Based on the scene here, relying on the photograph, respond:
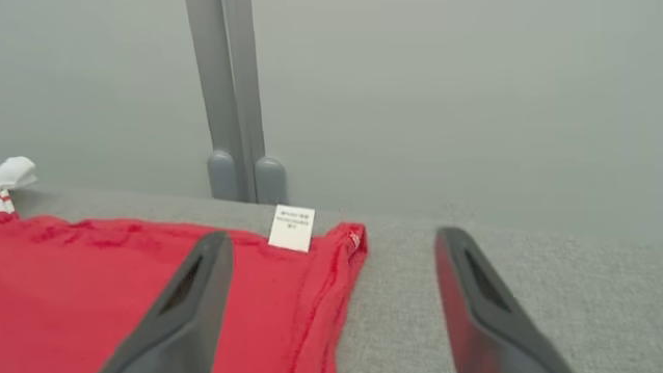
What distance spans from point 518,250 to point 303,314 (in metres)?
0.158

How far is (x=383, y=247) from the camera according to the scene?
34.3 cm

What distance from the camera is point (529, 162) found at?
61.3 centimetres

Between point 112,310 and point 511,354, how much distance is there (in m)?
0.255

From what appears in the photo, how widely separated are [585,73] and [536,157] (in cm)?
10.8

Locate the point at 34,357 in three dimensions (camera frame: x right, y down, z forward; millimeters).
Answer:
(-148, 86, 248)

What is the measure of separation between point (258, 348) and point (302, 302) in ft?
0.119

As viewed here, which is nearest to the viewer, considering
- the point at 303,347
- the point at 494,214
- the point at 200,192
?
the point at 303,347

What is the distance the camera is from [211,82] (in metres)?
0.636

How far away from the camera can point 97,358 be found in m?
0.249

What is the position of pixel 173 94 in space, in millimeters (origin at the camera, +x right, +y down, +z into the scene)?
(-201, -117, 654)

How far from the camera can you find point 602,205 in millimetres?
627

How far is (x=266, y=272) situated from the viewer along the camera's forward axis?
30.8 cm

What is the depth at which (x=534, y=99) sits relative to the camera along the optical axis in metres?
0.570

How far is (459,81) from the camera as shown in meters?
0.575

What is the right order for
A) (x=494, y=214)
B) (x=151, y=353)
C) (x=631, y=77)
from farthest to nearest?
1. (x=494, y=214)
2. (x=631, y=77)
3. (x=151, y=353)

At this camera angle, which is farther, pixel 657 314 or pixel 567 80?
pixel 567 80

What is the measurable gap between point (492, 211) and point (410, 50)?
23.4cm

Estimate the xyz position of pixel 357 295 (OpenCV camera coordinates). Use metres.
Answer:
(0.016, 0.065, 0.300)

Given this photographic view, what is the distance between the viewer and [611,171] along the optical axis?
1.971ft

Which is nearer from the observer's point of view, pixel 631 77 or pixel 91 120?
pixel 631 77

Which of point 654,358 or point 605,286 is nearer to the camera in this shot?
point 654,358

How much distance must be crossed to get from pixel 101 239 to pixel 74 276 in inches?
1.42
